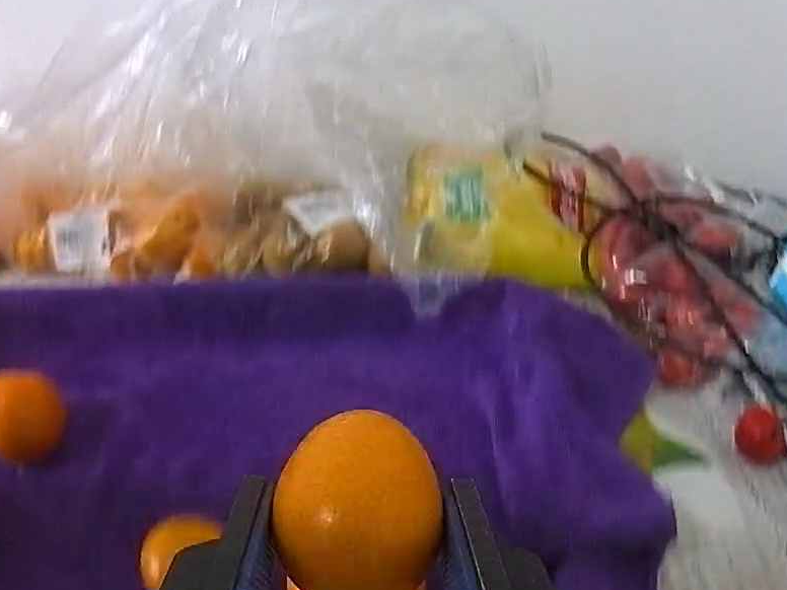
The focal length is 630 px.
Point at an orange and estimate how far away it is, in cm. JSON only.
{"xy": [359, 491], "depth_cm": 10.1}
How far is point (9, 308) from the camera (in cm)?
31.7
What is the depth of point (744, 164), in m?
0.430
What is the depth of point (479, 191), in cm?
34.4
